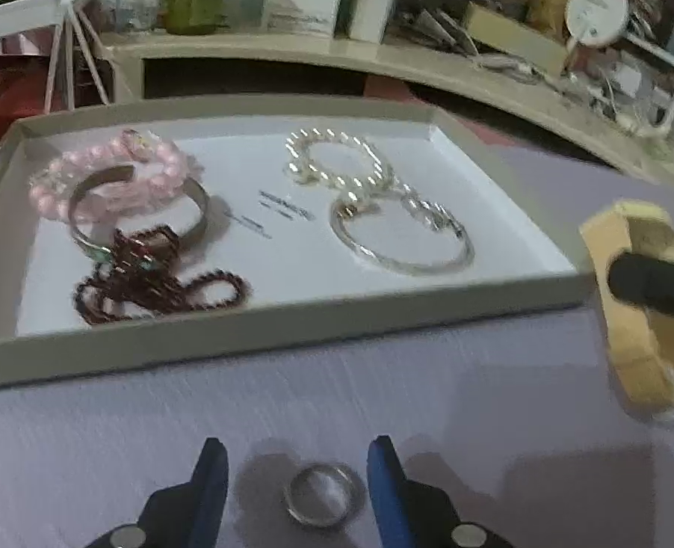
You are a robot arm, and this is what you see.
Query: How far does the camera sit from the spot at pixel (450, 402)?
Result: Approx. 16.1 centimeters.
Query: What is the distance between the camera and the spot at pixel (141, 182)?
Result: Approx. 21.6 centimeters.
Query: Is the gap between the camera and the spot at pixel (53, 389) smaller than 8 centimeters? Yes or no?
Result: No.
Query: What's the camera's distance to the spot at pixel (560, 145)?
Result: Approx. 65.2 centimeters.
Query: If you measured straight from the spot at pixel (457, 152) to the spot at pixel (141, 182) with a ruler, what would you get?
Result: Approx. 21.6 centimeters.
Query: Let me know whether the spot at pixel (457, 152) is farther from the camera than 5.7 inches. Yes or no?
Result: Yes.
